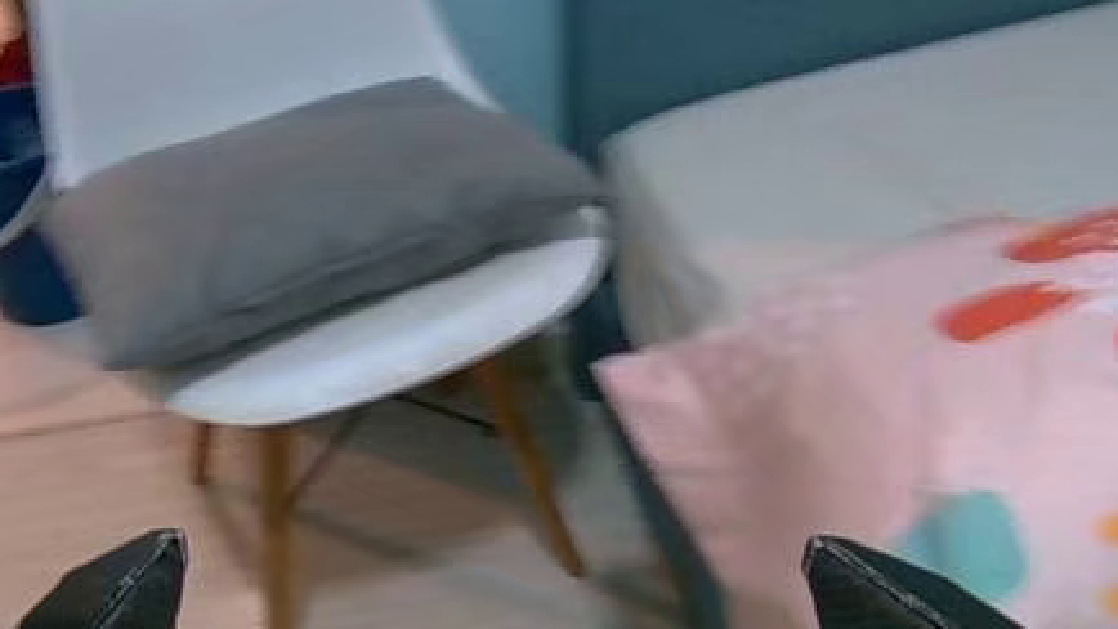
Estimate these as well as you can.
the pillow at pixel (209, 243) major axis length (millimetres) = 385
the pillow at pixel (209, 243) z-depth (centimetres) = 79.9
